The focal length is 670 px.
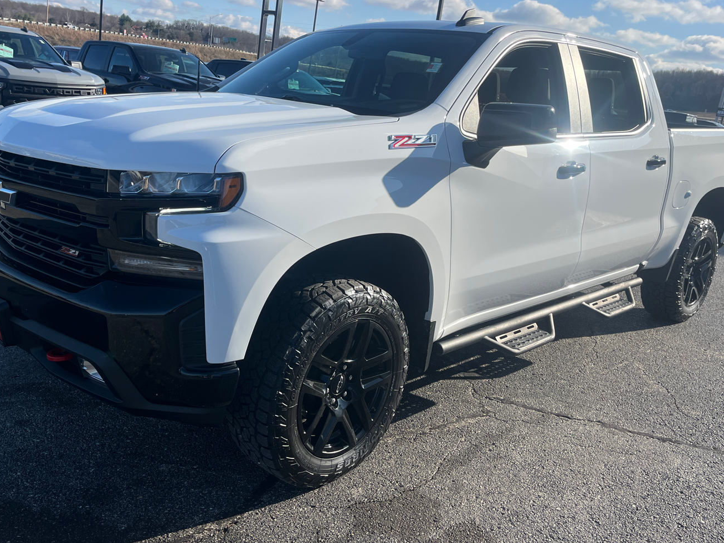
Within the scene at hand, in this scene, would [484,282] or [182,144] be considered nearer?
[182,144]

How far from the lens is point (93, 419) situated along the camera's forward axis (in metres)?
3.15

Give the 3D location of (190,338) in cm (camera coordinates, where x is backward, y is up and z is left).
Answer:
(-220, -22, 57)

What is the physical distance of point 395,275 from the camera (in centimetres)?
309

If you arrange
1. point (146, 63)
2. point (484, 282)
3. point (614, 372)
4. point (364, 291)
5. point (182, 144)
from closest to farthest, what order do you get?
point (182, 144) → point (364, 291) → point (484, 282) → point (614, 372) → point (146, 63)

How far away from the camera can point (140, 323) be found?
217cm

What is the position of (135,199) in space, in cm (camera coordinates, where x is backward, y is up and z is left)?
(-217, 24, 75)

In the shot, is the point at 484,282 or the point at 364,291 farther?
the point at 484,282

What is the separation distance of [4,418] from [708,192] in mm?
5025

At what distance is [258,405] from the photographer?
243 cm

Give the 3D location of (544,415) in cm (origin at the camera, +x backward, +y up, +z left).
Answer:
(-368, -78, -99)

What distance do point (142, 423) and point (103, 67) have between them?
11.8m

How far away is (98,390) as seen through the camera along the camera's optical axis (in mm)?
2365

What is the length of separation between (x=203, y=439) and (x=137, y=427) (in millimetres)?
324

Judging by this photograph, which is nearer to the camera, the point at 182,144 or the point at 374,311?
the point at 182,144

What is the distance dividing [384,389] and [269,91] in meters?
1.73

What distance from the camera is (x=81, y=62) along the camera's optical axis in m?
13.5

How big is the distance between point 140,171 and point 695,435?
314 cm

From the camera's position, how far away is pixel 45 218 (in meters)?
2.42

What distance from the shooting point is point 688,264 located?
511 cm

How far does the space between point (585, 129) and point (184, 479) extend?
279 cm

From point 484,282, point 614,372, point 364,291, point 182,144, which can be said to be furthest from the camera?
point 614,372

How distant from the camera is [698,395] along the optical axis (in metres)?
4.16
